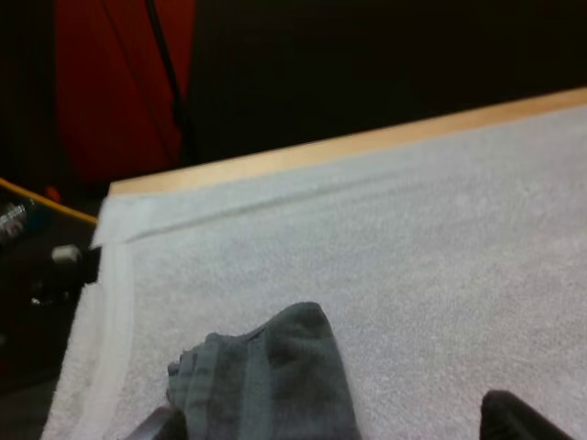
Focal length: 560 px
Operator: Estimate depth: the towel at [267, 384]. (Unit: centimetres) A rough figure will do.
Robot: about 44 cm
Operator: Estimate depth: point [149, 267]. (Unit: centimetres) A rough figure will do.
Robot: about 62 cm
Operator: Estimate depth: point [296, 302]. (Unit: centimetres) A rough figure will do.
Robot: about 54 cm
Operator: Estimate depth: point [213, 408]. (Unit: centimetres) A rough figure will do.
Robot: about 43 cm
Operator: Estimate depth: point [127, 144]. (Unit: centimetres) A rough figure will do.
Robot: about 131 cm
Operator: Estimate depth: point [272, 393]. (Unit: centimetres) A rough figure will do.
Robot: about 43 cm
